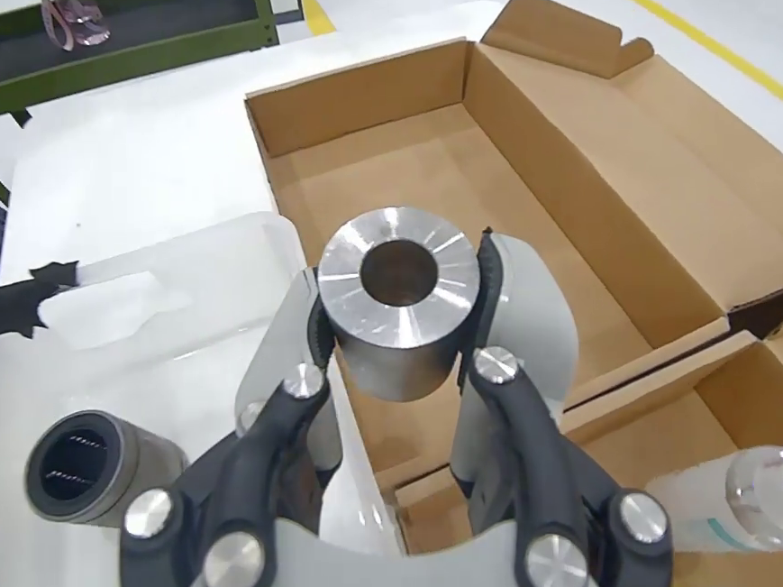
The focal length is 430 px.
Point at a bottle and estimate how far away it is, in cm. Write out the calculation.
Position in the image: (760, 497)
Opposite edges: (772, 446), (772, 550)
Span in pixels = 550 - 446 = 104 px
Real span ≈ 3.9 cm
Depth = focal length * real span / span in pixels = 430 * 3.9 / 104 = 16.1 cm
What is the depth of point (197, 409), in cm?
28.4
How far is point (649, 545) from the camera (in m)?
0.065
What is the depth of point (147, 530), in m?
0.066
